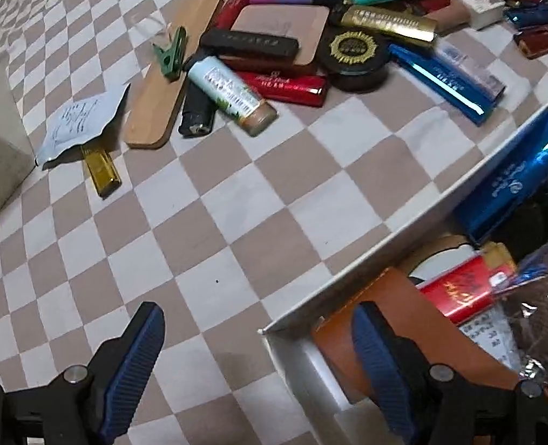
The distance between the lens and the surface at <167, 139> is twenty-three centimetres.
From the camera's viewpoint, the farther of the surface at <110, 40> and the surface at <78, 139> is the surface at <110, 40>.
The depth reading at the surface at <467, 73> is eighteen centimetres.
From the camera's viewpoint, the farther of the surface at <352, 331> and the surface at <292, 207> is the surface at <292, 207>.
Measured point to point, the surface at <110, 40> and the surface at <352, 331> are thirty-five centimetres apart.
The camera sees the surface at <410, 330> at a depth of eleven centimetres.
